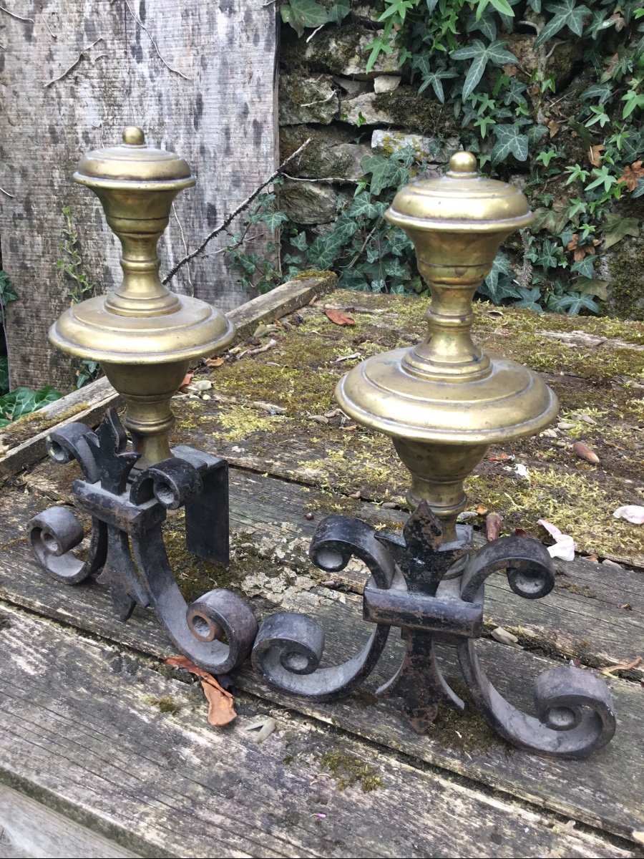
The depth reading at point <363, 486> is 109.4 centimeters.
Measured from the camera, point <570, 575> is 94.7 centimeters away.
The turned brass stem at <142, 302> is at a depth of 81.1 centimeters.
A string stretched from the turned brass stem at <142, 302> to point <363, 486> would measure 36.7 centimeters.
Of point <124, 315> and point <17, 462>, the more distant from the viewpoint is point <17, 462>.
